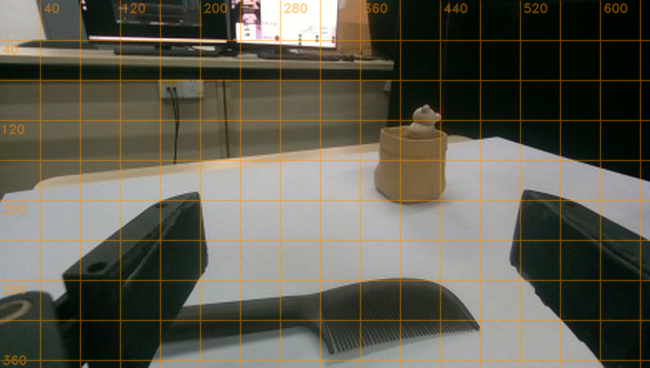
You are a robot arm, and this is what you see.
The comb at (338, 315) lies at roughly 217 millimeters from the camera.
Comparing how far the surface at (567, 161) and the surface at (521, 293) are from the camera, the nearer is the surface at (521, 293).
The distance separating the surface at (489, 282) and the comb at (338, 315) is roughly 132 millimeters.
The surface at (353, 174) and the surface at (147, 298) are 405 millimeters apart.
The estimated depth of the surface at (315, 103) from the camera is 1665 millimeters.
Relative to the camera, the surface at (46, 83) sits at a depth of 1134 millimeters.
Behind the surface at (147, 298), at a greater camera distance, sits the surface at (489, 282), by 198 millimeters.
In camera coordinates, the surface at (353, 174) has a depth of 462 millimeters.
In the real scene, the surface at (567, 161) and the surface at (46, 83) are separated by 1521 millimeters, point to point.
